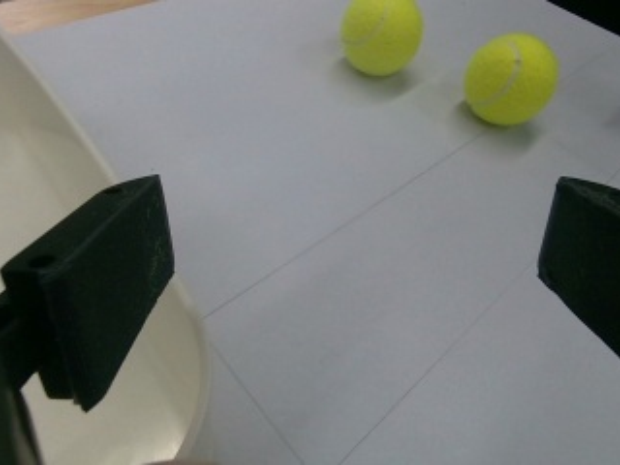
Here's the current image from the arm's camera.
Could you check which is nearer to the camera, the spot at (113,53) or the spot at (241,216)?
Answer: the spot at (241,216)
is the camera less than 13 centimetres away from the spot at (61,272)
(yes/no)
Answer: yes
Can you tell me whether the spot at (316,103) or the spot at (496,446) is closer to the camera?
Answer: the spot at (496,446)
Need to know if the spot at (400,183) is further from the camera than the spot at (258,351). (yes/no)
Answer: yes
If I drew a straight line from the spot at (496,446) to the spot at (258,351), how long would it be? Use cm. Roughly is fine. Write numbers in words.
Answer: twelve centimetres
